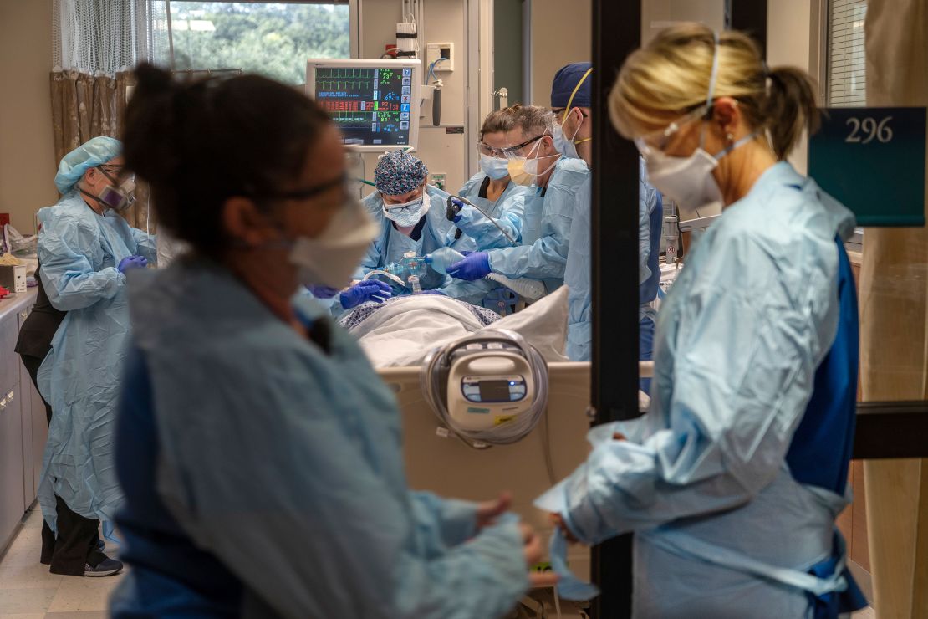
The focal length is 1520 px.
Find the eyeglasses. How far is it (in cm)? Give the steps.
Pixel: (669, 130)
Endpoints: (639, 150), (710, 107)
Size in the image = √((710 - 639)² + (150 - 107)²) = 83 px
True size ≈ 15.4 cm
Distance = focal length × true size / size in the image = 1520 × 15.4 / 83 = 282.0 cm
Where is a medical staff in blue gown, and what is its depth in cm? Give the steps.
Pixel: (85, 349)
Endpoints: (74, 571), (96, 137)
Size in the image = √((96 - 74)² + (571 - 137)²) = 435 px
True size ≈ 140.5 cm
Distance = focal length × true size / size in the image = 1520 × 140.5 / 435 = 490.9 cm
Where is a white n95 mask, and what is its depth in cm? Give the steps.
Pixel: (690, 178)
Endpoints: (655, 186), (757, 135)
Size in the image = √((757 - 655)² + (186 - 135)²) = 114 px
True size ≈ 21.1 cm
Distance = focal length × true size / size in the image = 1520 × 21.1 / 114 = 281.3 cm
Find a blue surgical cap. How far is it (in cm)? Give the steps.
Pixel: (85, 161)
Endpoints: (55, 183), (115, 138)
Size in the image = √((115 - 55)² + (183 - 138)²) = 75 px
True size ≈ 24.2 cm
Distance = focal length × true size / size in the image = 1520 × 24.2 / 75 = 490.5 cm
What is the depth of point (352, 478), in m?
2.327
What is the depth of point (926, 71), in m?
3.390
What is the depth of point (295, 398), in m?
2.327
